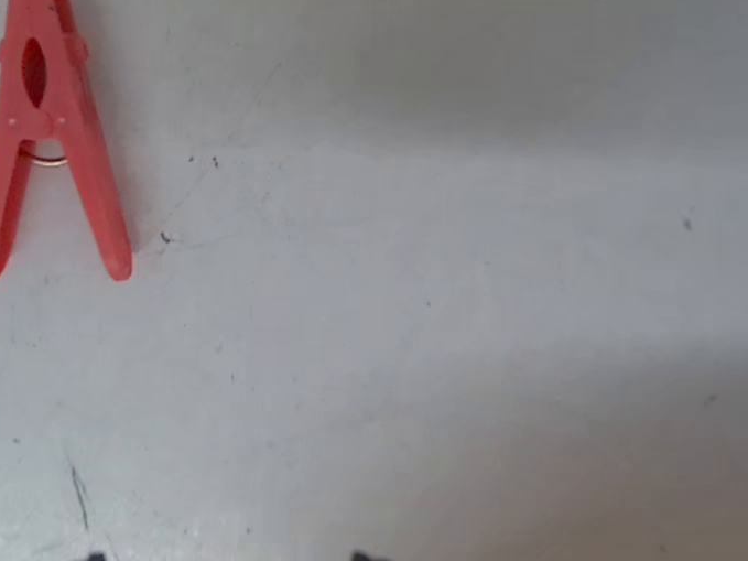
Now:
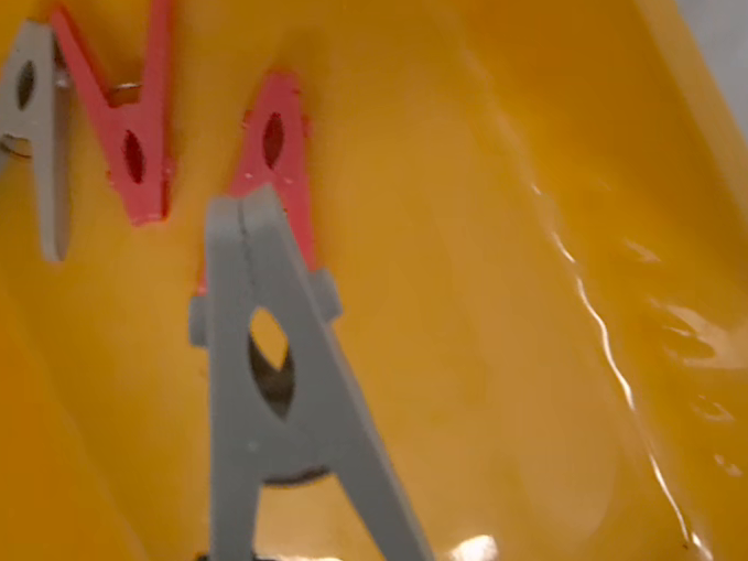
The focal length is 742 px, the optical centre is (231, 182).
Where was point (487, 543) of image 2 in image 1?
out of view
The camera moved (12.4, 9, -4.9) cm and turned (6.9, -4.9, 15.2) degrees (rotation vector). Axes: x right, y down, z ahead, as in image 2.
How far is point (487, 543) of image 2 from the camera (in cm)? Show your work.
In image 1: out of view, so can't triangulate
Estimated depth ≈ 19.2 cm
